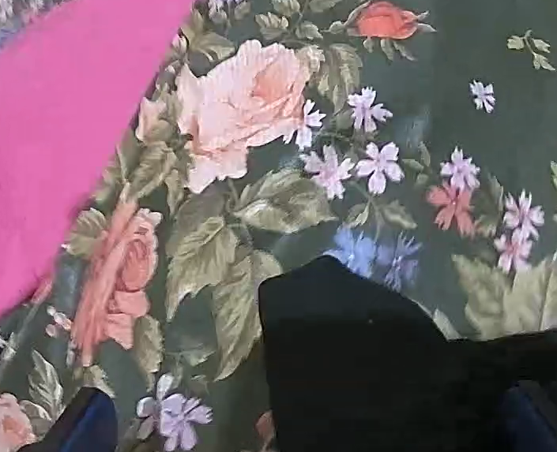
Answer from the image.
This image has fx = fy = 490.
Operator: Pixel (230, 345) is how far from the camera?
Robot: 0.127 metres.
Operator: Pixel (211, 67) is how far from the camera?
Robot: 0.169 metres.
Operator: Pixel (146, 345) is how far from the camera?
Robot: 0.140 metres.
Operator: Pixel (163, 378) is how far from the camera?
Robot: 0.132 metres.
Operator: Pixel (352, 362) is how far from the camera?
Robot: 0.114 metres.
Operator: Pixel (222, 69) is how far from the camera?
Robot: 0.166 metres.
